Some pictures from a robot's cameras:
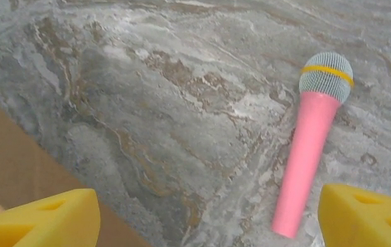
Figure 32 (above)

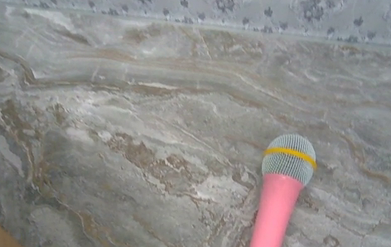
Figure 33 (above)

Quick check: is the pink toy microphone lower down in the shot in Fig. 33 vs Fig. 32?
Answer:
yes
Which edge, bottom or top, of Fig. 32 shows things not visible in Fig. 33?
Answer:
bottom
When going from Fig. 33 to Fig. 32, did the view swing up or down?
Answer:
down
